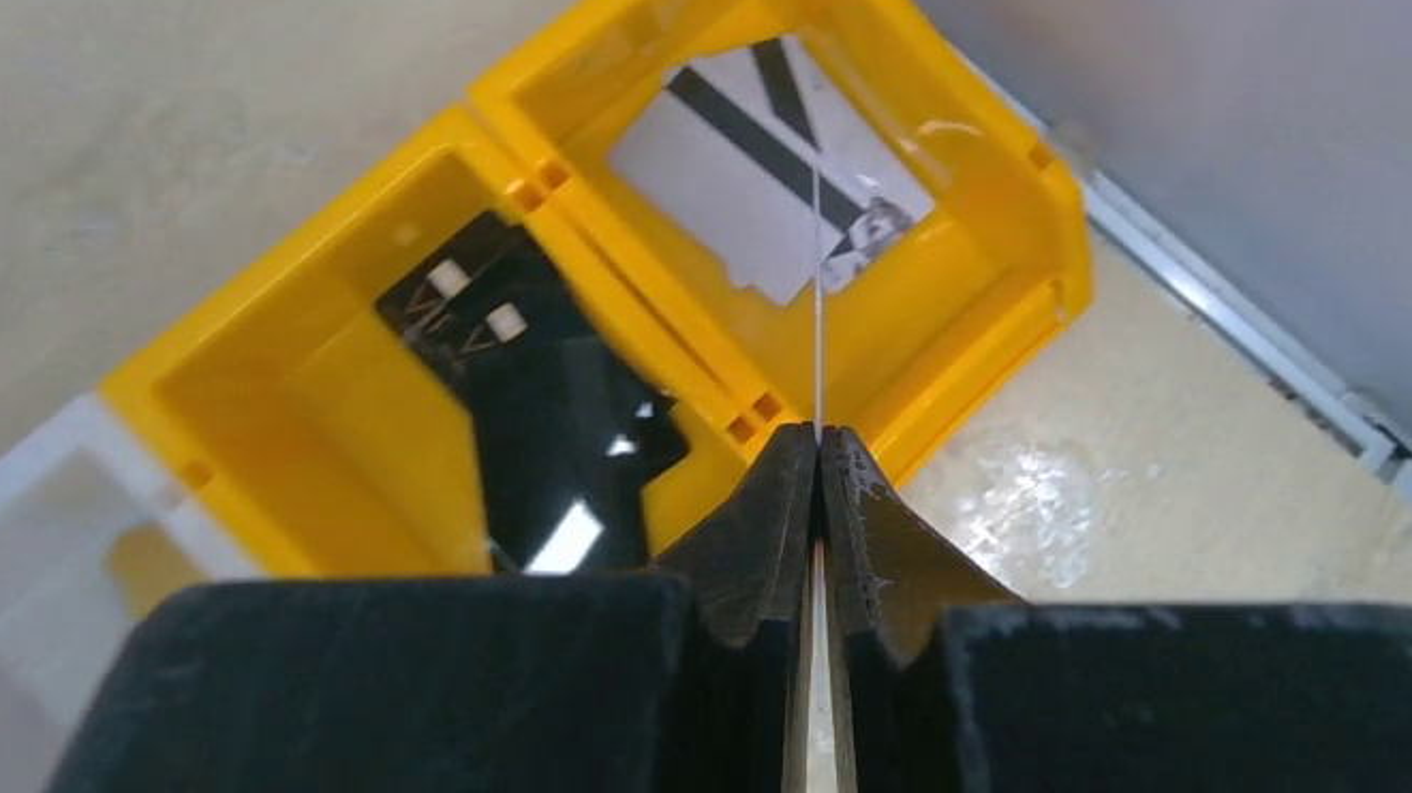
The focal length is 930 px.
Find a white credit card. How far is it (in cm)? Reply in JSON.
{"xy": [749, 129], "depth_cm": 35.2}
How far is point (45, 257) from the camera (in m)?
0.319
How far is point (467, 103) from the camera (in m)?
0.261
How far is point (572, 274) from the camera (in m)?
0.260
